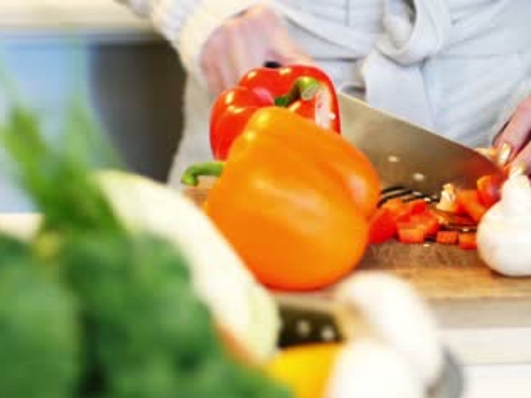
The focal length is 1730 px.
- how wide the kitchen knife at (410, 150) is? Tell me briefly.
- Just about 4.4 cm.
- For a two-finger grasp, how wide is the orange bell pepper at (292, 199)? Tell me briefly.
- Roughly 9.3 cm.
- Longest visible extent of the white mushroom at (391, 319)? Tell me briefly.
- Roughly 5.6 cm.
